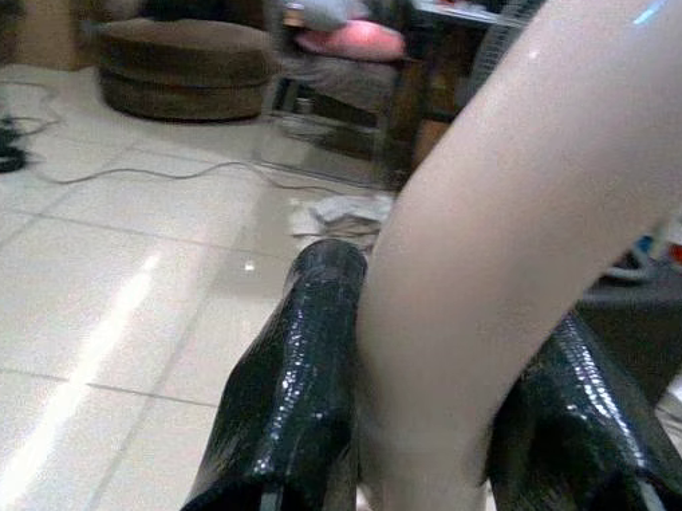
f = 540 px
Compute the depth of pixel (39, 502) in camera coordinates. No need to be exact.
Approximately 33 in
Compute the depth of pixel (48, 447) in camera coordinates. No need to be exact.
Approximately 36 in
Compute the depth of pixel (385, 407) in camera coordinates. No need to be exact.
Approximately 3 in
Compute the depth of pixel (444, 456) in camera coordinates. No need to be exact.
Approximately 3 in
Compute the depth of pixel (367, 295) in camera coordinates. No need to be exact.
Approximately 3 in
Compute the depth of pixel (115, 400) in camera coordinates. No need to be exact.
Approximately 39 in
